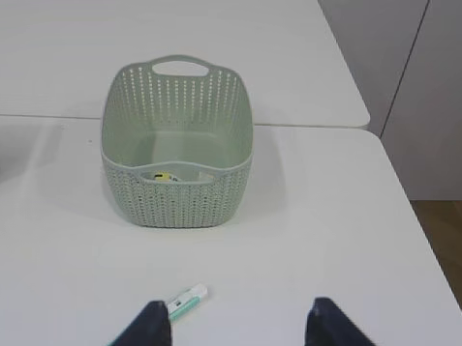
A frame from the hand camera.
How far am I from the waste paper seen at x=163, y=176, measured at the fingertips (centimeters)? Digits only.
32.5
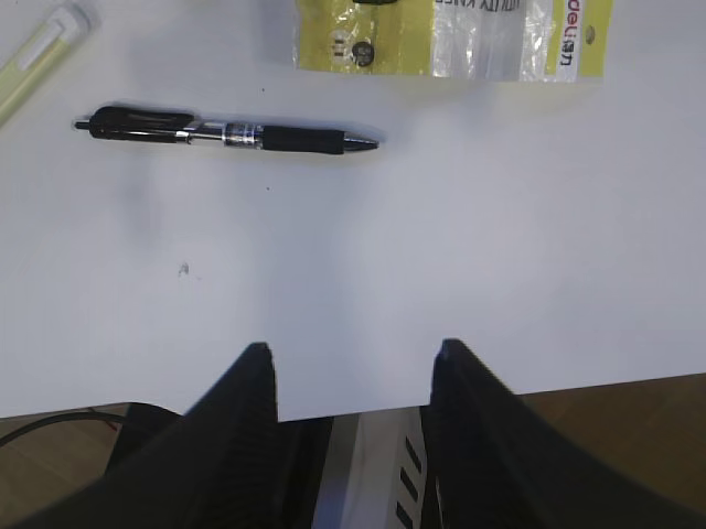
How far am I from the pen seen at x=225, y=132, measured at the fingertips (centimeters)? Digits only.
16.6
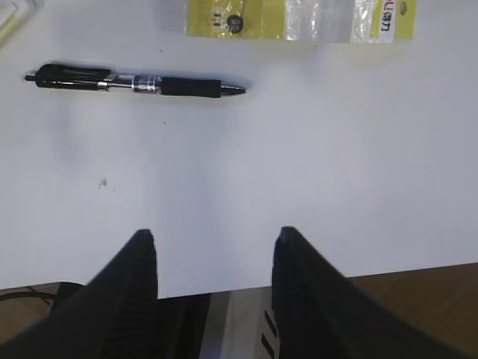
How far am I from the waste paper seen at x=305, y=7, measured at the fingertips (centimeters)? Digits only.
16.7
